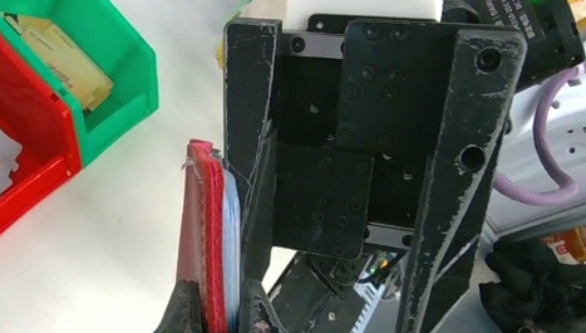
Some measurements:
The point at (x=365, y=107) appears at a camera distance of 8.4 in.
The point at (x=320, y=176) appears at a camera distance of 8.9 in.
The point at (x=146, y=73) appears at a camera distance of 21.1 in.
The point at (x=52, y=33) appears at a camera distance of 21.1 in.
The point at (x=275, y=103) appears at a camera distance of 8.2 in.
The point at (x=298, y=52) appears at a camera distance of 8.6 in.
